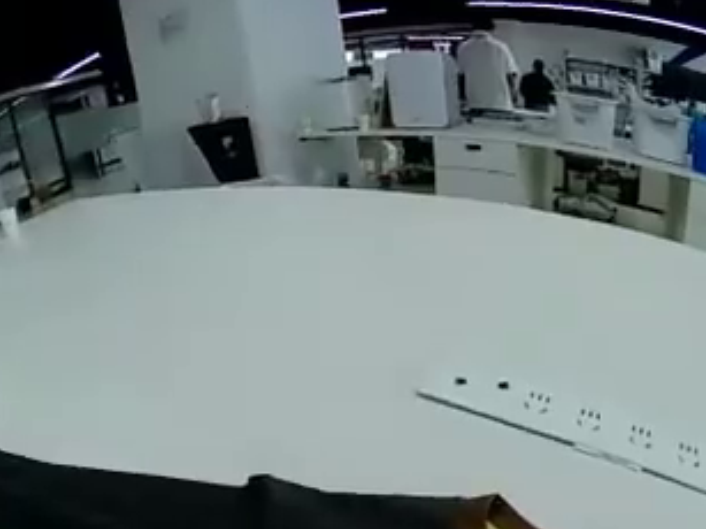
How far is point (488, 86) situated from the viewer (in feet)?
13.208

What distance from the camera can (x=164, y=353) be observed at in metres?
0.440

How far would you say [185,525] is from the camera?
23.5 cm

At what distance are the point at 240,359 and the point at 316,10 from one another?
302.4 cm

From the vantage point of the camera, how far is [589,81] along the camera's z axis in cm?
552.3

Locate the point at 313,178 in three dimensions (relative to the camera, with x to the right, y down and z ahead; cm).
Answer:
(-22.3, -53.5, 295.6)

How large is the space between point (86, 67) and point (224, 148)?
4577mm

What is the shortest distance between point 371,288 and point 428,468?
28.1 centimetres

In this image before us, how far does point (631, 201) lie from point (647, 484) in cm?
439.8

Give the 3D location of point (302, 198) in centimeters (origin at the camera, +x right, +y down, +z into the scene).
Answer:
(-10.1, -13.9, 101.4)

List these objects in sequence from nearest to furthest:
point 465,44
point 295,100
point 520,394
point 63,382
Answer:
point 520,394
point 63,382
point 295,100
point 465,44

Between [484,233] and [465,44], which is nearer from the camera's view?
[484,233]

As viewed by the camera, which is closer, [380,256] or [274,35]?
[380,256]

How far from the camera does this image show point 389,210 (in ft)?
2.840

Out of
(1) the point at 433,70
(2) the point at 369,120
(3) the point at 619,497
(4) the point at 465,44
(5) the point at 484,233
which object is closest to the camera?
(3) the point at 619,497

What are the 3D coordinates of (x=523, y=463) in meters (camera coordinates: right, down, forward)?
(0.114, 0.120, 0.281)

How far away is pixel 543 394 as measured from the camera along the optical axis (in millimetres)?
348

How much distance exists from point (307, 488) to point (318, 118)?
2.485 m

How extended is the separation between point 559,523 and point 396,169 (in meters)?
3.344

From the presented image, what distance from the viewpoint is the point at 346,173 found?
3.136 m

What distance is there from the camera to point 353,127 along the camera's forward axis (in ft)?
7.988

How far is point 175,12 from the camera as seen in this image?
2539 millimetres

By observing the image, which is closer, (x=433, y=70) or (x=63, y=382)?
(x=63, y=382)
